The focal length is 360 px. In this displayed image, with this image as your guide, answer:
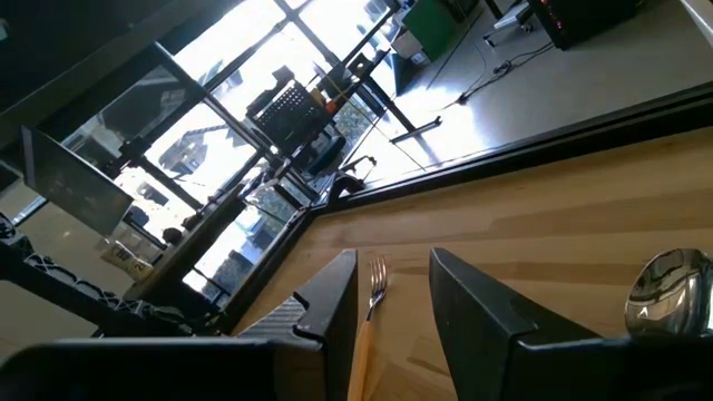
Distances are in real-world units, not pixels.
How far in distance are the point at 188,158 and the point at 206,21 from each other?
147.4 centimetres

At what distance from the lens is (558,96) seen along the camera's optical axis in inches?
84.89

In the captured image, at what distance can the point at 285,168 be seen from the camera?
2.50 meters

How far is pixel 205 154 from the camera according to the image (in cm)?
355.9

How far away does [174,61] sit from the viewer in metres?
3.54

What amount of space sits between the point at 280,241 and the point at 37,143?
2.496 feet

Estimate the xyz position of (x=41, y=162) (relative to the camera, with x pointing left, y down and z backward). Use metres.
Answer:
(0.946, -0.114, -1.052)

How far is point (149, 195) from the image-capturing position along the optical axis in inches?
122.64

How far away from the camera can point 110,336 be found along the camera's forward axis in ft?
1.95

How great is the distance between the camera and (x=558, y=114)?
6.648ft

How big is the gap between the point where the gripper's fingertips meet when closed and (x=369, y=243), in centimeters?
43.3

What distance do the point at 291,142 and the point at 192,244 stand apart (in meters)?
1.53

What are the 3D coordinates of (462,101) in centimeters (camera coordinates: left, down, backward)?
(-88.5, -87.9, -321.0)

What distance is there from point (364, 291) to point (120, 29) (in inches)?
155.62

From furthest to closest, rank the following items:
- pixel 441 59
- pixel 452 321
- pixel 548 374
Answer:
pixel 441 59 > pixel 452 321 > pixel 548 374

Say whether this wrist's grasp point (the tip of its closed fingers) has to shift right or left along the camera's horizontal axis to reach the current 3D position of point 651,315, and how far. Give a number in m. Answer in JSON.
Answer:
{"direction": "right", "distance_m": 0.142}

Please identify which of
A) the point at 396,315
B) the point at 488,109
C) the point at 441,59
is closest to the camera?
the point at 396,315

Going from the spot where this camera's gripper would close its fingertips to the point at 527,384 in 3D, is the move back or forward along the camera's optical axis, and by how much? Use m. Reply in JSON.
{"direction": "back", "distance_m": 0.054}

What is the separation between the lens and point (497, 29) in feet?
11.71

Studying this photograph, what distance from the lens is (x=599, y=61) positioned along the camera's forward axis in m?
2.10

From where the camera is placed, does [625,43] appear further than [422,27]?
No

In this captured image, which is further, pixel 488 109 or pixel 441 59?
pixel 441 59

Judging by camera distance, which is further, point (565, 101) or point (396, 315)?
point (565, 101)

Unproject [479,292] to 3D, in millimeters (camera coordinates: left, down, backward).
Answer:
(-24, 19, -76)

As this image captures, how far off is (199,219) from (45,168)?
0.46 metres

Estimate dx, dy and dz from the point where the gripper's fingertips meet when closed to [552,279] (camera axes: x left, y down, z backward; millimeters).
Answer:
(-131, 40, -161)

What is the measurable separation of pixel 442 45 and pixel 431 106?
1.58 meters
